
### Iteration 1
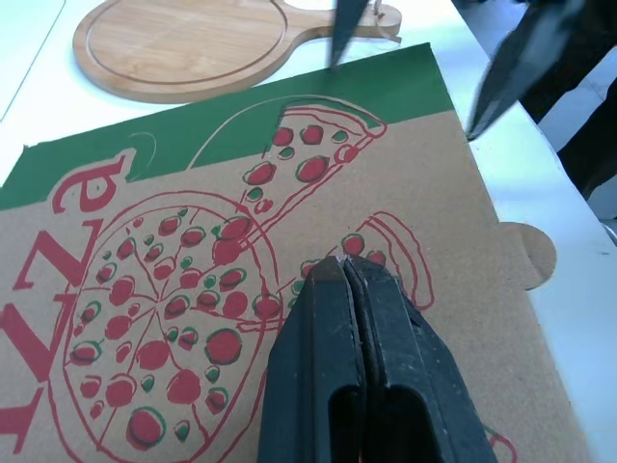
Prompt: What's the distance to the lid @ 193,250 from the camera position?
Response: It's 129 mm away.


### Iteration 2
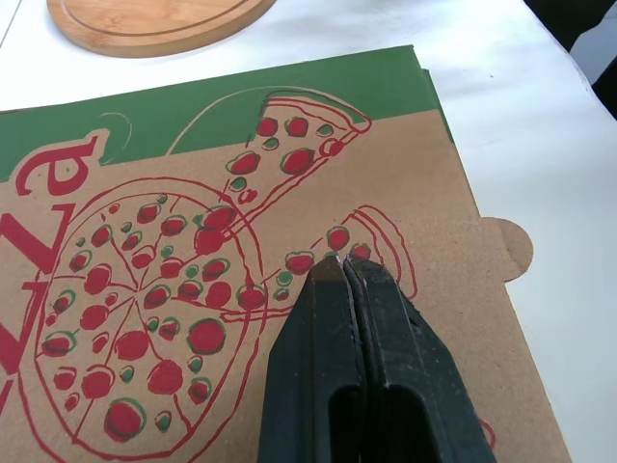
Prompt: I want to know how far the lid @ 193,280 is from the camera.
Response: Roughly 113 mm from the viewpoint.

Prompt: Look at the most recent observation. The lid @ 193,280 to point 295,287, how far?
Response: About 34 mm.

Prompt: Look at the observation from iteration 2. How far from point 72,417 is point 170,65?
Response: ~211 mm

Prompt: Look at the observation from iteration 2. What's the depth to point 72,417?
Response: It's about 94 mm away.

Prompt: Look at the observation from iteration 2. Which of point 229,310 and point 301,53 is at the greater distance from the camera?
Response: I'd go with point 301,53.

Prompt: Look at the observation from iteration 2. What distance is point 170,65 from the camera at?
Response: 238 mm or so.

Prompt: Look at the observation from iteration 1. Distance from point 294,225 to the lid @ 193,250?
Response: Close to 38 mm.

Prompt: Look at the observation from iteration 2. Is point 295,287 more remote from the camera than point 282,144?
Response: No.

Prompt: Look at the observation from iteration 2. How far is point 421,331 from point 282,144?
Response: Somewhere around 83 mm.

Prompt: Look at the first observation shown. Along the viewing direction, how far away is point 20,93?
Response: That's 272 mm.

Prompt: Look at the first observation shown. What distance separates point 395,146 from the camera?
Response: 125 mm, roughly.

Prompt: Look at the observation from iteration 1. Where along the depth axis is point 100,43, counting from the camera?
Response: Looks like 299 mm.

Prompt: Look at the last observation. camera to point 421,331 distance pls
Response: 68 mm from the camera.

